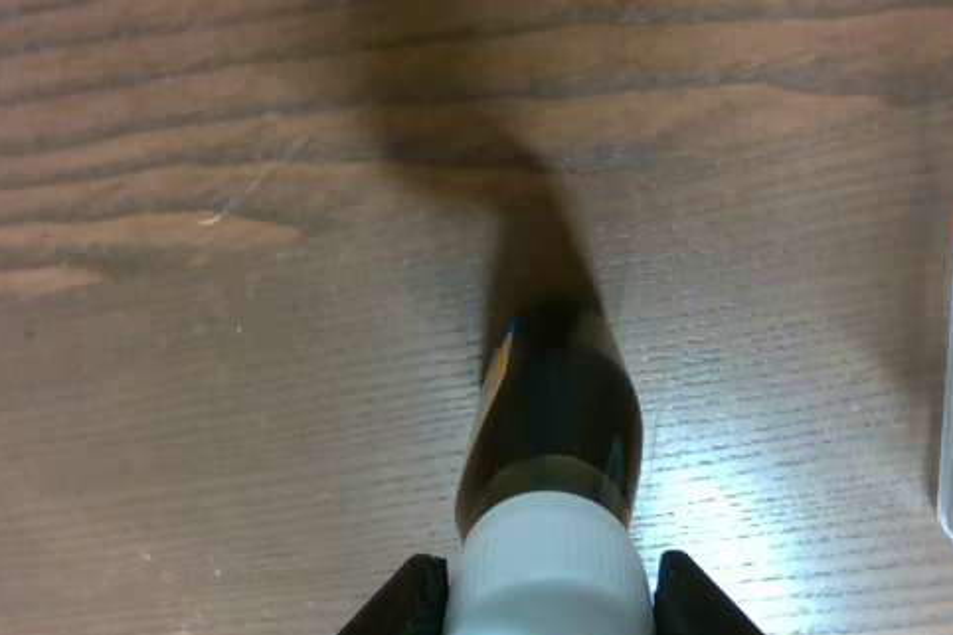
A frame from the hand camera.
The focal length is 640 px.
distance, fingertips to the white cap at (x=550, y=604):
1.8 centimeters.
